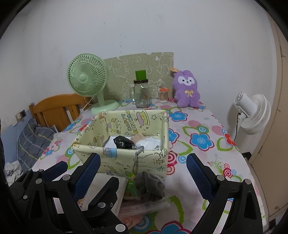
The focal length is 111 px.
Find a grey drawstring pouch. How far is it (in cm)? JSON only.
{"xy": [149, 185], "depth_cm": 15.3}
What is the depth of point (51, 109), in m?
0.756
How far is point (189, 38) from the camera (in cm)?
45.2
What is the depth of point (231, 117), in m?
0.663
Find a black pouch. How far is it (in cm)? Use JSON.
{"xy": [123, 142], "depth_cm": 27.3}
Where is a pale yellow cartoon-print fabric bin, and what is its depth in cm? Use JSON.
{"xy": [115, 156], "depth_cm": 18.2}
